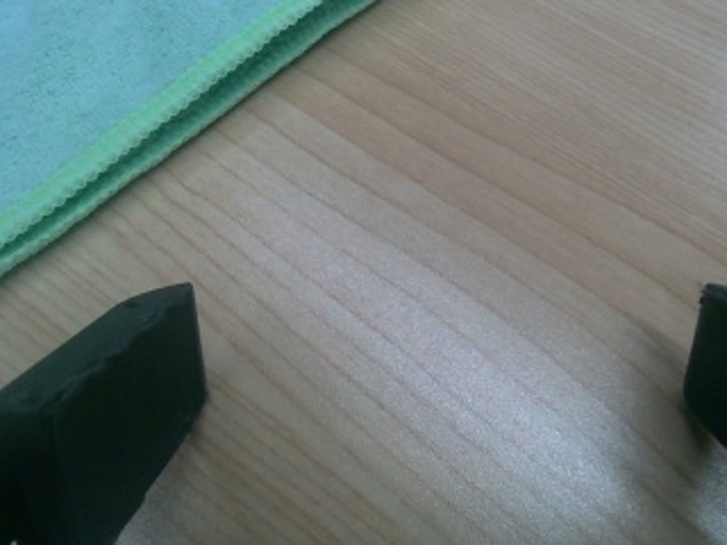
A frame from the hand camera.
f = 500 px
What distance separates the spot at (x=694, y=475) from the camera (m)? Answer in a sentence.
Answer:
The spot at (x=694, y=475) sits 0.086 meters from the camera.
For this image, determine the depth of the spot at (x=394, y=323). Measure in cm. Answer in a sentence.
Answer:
From the lens, the spot at (x=394, y=323) is about 10.3 centimeters away.
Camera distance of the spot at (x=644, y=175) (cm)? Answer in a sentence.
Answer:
Seen from the camera, the spot at (x=644, y=175) lies at a depth of 11.5 centimeters.
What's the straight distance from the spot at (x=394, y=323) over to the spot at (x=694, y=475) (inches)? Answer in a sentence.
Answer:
Going straight from the spot at (x=394, y=323) to the spot at (x=694, y=475) covers 2.5 inches.
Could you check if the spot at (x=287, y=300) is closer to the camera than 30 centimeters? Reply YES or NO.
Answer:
YES.
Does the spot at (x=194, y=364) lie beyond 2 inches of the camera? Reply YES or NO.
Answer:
YES.
